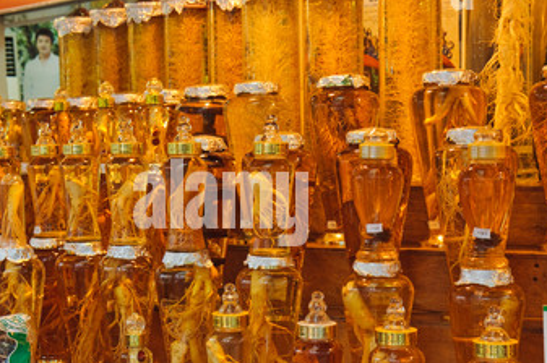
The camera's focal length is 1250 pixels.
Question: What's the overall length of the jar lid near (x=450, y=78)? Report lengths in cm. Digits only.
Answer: 12.0

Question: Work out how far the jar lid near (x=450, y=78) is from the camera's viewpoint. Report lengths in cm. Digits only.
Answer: 287.9

